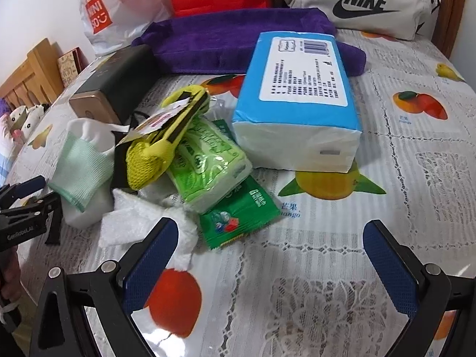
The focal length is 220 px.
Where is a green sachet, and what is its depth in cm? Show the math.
Location: (237, 215)
Endpoints: (204, 238), (267, 193)
Size in the image = √((267 - 204)² + (238 - 193)²) = 77 px
Actual size ≈ 5.6 cm
Distance = focal length × actual size / size in the image = 220 × 5.6 / 77 = 16.0 cm
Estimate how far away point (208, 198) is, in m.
0.14
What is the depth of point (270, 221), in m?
0.16
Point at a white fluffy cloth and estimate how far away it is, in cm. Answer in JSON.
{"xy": [136, 215], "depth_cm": 14.4}
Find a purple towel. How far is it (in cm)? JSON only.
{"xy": [229, 37], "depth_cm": 36.2}
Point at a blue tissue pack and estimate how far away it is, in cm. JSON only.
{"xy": [302, 91], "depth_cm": 15.6}
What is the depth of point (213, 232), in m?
0.15
